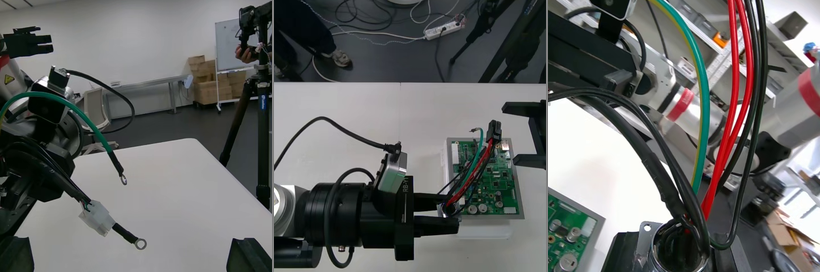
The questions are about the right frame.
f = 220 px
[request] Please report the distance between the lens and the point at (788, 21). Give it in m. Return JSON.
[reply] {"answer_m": 2.06}
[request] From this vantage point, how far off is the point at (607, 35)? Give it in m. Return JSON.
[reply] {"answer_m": 0.26}
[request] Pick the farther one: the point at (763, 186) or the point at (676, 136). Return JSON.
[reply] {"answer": "point at (763, 186)"}
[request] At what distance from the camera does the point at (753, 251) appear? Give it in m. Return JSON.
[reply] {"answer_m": 2.40}
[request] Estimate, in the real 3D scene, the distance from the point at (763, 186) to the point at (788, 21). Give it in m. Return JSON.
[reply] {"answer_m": 1.74}
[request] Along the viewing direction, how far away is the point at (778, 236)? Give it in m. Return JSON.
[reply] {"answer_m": 2.83}
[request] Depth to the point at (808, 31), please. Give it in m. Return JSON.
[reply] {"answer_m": 2.58}
